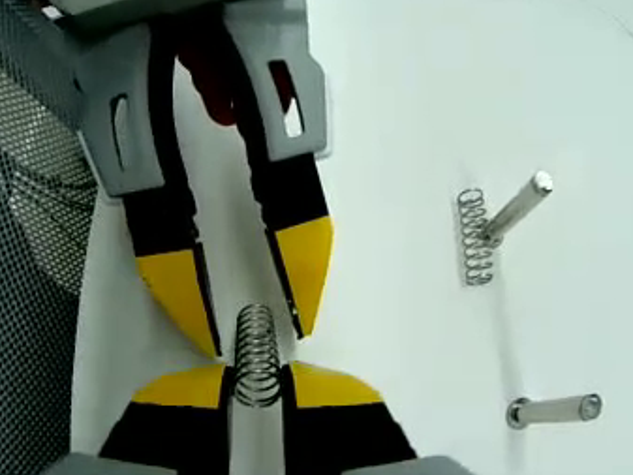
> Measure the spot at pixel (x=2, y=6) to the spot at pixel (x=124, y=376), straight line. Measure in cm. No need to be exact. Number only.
21
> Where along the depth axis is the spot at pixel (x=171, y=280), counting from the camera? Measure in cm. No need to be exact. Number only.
13
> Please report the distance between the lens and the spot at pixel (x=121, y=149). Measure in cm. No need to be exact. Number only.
12
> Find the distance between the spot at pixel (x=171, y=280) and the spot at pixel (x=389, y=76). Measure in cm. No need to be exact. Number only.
21
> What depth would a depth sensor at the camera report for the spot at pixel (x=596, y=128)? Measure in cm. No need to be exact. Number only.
26
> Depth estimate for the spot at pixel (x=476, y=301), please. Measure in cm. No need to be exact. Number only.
20
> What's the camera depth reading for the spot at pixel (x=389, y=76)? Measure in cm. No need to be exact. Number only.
26
